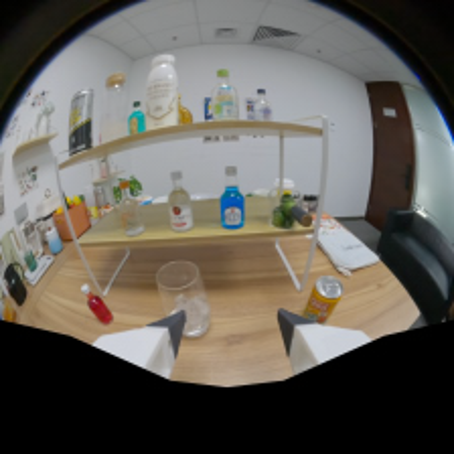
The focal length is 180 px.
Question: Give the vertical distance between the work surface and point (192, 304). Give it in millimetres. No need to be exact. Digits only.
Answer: 102

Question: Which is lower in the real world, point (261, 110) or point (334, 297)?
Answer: point (334, 297)

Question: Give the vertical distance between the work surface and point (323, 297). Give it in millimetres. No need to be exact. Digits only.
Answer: 92

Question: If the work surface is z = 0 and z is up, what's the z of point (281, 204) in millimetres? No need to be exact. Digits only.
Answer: 199

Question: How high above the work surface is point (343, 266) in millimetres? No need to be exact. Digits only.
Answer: 17

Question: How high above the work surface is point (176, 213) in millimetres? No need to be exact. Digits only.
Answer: 195

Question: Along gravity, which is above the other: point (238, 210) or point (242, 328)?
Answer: point (238, 210)

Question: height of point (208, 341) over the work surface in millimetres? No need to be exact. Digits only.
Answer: 0

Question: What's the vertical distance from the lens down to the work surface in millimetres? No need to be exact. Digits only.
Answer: 293

